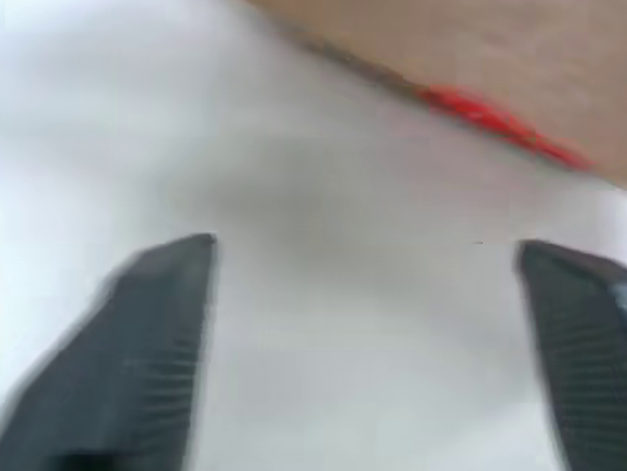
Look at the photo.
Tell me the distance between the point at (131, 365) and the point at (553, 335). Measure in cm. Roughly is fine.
6 centimetres
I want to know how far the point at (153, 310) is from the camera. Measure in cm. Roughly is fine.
7 centimetres
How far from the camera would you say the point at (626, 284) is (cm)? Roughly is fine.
7 centimetres
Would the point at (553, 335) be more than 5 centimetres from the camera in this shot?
yes
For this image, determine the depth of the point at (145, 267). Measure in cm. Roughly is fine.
8 centimetres
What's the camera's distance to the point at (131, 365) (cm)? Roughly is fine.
7 centimetres
